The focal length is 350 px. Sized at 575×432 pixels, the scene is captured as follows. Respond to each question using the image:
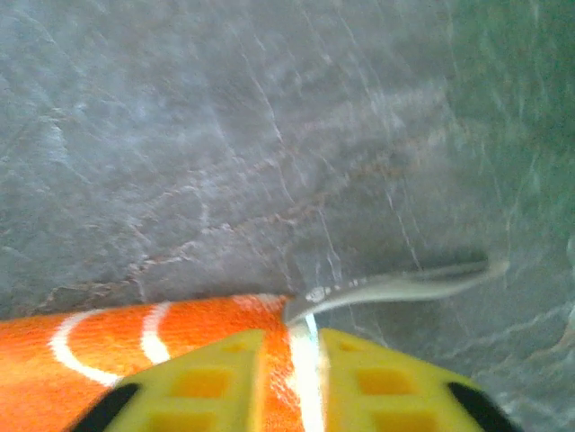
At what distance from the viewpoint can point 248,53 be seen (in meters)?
0.110

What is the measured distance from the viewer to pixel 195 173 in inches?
4.62

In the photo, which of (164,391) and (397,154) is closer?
(164,391)

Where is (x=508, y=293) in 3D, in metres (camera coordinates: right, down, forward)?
(0.065, 0.024, 0.103)

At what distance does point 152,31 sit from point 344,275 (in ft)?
0.334

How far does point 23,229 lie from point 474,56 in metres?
0.165

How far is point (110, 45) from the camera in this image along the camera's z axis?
0.118 m

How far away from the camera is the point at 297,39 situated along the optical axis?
0.107 meters

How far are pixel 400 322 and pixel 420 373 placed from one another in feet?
0.146

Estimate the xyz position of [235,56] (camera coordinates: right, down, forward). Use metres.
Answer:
(-0.018, -0.050, 0.111)

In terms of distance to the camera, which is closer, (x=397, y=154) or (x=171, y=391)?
(x=171, y=391)

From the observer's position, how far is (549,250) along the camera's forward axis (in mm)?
100

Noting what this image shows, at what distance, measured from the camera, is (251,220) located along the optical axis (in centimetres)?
11.6

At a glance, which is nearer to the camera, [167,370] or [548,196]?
[167,370]

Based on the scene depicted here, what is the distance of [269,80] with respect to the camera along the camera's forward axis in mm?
110

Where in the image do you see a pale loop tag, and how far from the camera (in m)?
[395,284], 0.109 m

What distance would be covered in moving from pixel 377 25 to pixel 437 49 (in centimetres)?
1.9

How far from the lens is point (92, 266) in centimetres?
12.9
